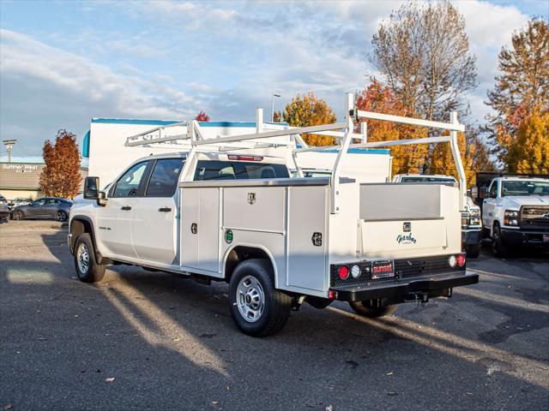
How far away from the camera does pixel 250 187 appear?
19.8ft

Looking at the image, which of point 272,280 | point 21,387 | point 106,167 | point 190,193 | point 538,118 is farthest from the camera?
point 538,118

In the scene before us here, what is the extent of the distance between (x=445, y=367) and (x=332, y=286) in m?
1.26

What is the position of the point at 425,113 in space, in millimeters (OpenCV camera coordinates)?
(8418, -5156, 32438)

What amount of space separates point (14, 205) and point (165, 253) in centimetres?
3592

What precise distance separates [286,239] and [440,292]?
5.86 feet

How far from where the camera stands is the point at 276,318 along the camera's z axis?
5836 millimetres

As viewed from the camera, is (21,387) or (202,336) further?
(202,336)

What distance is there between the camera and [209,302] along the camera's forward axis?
7.93m

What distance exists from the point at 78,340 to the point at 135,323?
2.91ft

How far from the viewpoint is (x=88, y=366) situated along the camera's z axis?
5.03m

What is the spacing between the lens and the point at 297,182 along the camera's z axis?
551 cm

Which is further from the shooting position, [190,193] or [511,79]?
[511,79]

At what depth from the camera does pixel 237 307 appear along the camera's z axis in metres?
6.27

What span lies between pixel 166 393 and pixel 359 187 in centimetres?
272

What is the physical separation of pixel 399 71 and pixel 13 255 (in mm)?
24525

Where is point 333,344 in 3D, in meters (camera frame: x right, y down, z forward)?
(0.61, 1.44, 5.98)

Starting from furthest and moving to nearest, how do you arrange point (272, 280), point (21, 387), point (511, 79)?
point (511, 79) > point (272, 280) > point (21, 387)

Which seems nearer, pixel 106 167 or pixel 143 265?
pixel 143 265

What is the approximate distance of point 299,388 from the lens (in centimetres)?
463

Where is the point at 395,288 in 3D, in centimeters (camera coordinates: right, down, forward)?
(116, 80, 555)

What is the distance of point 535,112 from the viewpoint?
29.3 meters

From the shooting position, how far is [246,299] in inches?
244
